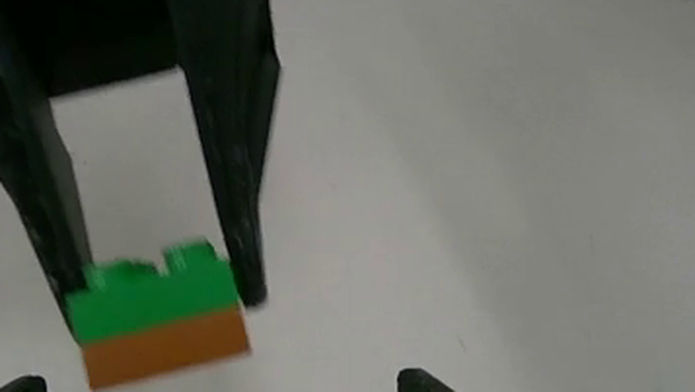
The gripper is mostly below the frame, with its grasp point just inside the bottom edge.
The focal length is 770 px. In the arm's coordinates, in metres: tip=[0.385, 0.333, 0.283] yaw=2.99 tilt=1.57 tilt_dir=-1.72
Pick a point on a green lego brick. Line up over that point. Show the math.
Green lego brick: pixel (131, 295)
Going straight down, the gripper lands at: (222, 390)
Offset right in the picture ≈ -0.013 m
Offset up in the picture ≈ 0.013 m
Picture right, in the arm's axes = (cos(yaw), sin(yaw)) = (cos(2.99), sin(2.99)) = (-0.989, 0.151)
Picture up, in the arm's axes = (-sin(yaw), cos(yaw)) = (-0.151, -0.989)
Move = offset right × picture right + offset up × picture up = -0.013 × (-0.989, 0.151) + 0.013 × (-0.151, -0.989) = (0.011, -0.015) m
Target = tip + move = (0.385, 0.333) + (0.011, -0.015) = (0.396, 0.318) m
Distance to move = √(0.011² + (-0.015)²) = 0.019 m
Lined up before the move (within 0.02 m)? 0.019 < 0.02, so yes
